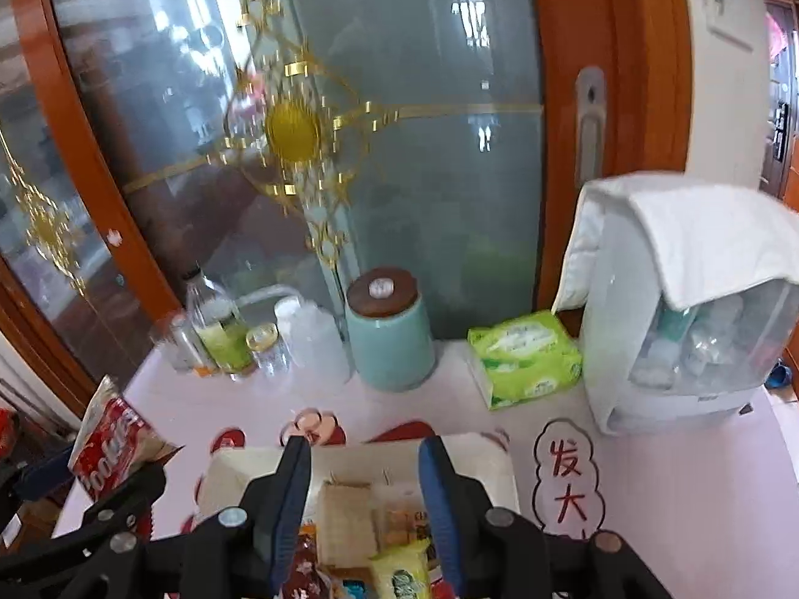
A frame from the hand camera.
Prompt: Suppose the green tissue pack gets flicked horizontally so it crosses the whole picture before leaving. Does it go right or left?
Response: left

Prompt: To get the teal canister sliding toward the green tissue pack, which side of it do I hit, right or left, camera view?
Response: left

